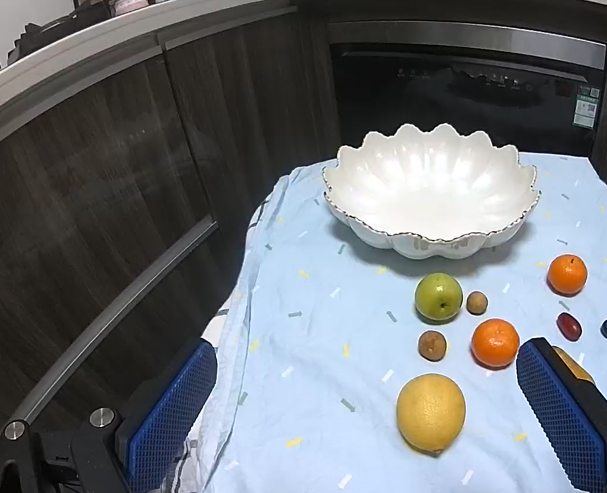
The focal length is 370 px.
camera depth of the pale blue patterned cloth at (312, 427): 28.8 cm
camera depth of point (238, 78): 62.5 cm
depth diff the empty white scalloped ceramic bowl at (431, 189) - the green apple at (438, 298): 18.8 cm
the round yellow citrus fruit at (431, 414) distance to camera: 23.0 cm
